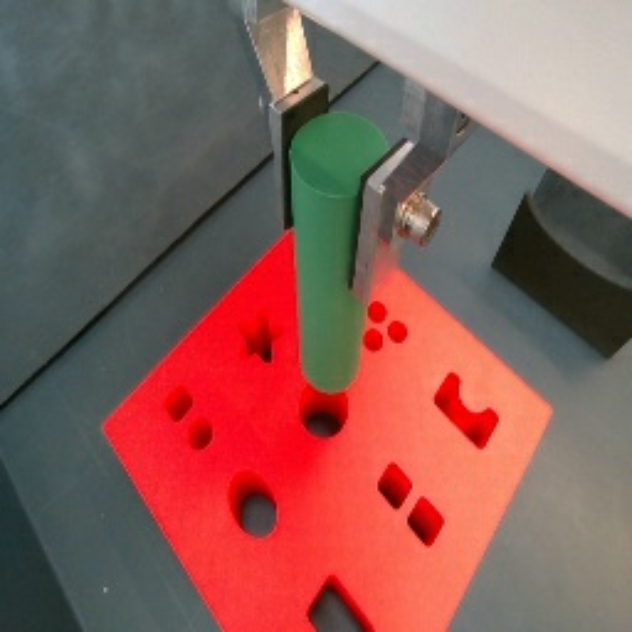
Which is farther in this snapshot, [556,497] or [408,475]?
[556,497]

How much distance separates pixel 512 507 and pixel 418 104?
27.3 cm

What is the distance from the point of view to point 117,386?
1.114ft

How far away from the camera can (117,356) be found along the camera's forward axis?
352mm

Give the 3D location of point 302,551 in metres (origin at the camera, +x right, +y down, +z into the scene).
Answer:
(-0.004, 0.108, 0.238)

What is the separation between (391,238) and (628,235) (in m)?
0.391

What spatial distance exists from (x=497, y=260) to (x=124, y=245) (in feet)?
1.197

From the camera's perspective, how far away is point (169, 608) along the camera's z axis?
0.269 m

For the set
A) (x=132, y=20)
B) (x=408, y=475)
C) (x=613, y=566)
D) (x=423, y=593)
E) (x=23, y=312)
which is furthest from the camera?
(x=132, y=20)

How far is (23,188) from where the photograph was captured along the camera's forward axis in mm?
327

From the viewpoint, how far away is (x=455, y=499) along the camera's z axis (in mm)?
249

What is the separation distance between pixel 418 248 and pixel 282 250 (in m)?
0.151

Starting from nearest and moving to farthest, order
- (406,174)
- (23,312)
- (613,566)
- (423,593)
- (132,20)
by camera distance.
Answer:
(406,174) → (423,593) → (613,566) → (23,312) → (132,20)

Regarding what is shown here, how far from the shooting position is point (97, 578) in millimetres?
277

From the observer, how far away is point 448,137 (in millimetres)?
104

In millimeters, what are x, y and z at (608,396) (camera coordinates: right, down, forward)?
(259, 50, 330)

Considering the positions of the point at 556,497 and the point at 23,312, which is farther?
the point at 23,312

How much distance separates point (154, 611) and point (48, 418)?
157 millimetres

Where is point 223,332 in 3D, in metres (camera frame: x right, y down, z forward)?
(-0.066, 0.008, 0.302)

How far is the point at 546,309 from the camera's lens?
0.366m

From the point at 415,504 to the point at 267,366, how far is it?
0.416ft

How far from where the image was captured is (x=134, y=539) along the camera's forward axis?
0.945ft

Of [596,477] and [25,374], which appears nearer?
[596,477]
